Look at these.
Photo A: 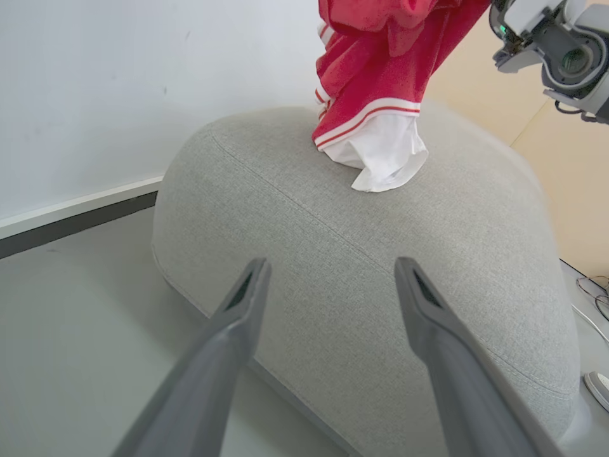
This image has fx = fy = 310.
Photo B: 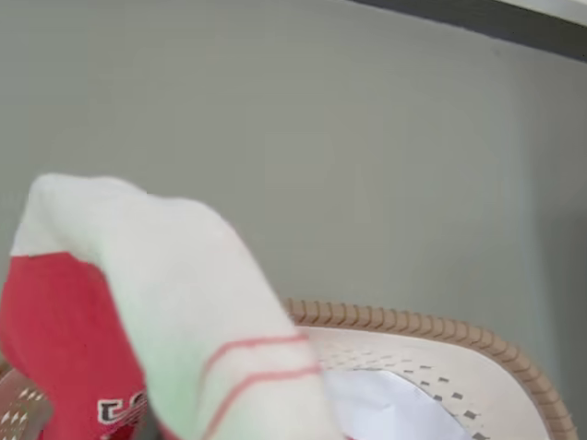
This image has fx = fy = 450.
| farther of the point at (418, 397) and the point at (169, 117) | The point at (169, 117). |
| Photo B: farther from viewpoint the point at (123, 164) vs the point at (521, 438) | The point at (123, 164). |
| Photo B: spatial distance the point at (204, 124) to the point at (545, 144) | 36 centimetres. |
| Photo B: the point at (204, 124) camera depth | 40 centimetres. |
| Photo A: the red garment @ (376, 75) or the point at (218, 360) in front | The point at (218, 360). |
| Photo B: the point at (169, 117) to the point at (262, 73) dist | 10 centimetres. |
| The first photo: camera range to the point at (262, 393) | 48 centimetres. |
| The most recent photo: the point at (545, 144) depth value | 53 centimetres. |
